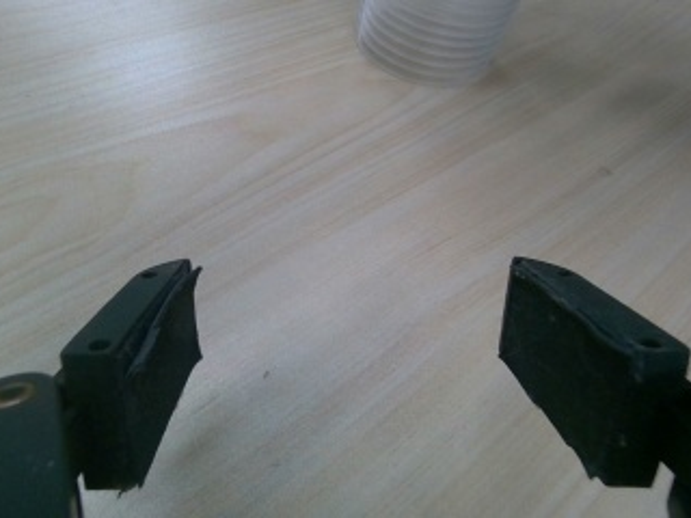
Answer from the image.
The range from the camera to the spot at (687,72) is 0.281 meters.
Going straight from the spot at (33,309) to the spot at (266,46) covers 0.157 meters.
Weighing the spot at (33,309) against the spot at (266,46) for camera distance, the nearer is the spot at (33,309).
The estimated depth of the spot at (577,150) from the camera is 0.222 meters.
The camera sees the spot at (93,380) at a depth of 0.064 meters.
